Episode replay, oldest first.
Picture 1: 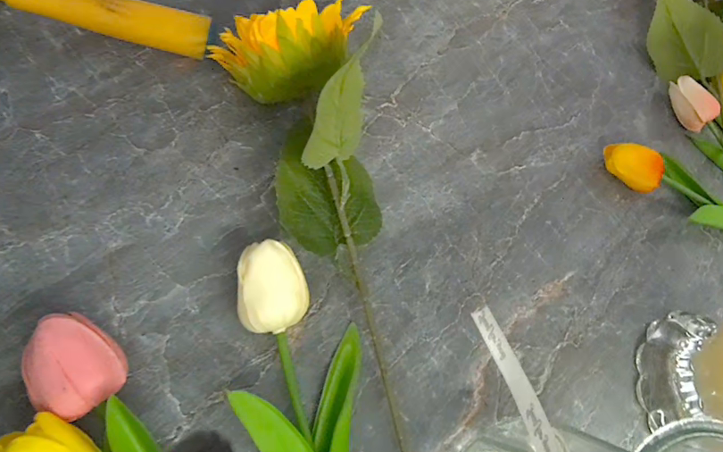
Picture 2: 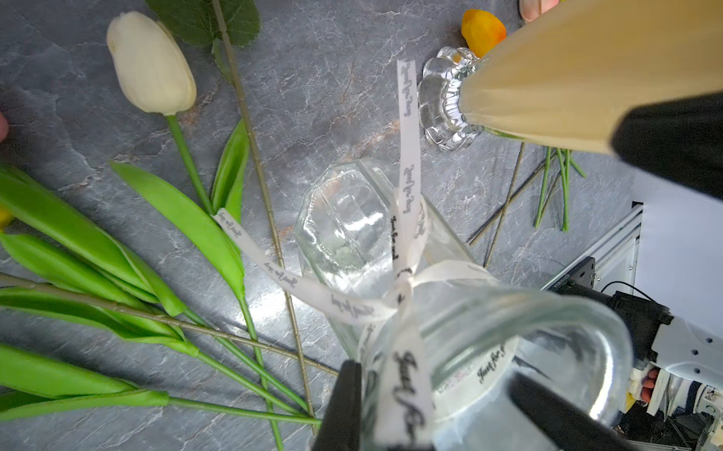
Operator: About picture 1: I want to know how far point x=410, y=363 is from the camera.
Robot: Looks like 374 millimetres.
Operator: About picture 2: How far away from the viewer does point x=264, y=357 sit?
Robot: Maybe 234 millimetres.
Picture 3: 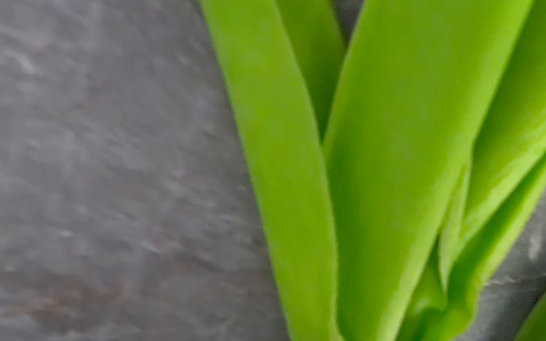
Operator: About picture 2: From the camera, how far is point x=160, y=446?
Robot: It's roughly 210 millimetres from the lens.
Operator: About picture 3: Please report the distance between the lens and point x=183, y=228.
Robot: It's about 72 millimetres away.
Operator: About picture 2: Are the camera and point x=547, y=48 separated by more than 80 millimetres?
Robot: Yes.
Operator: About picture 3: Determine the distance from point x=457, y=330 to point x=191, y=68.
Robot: 61 millimetres or so.
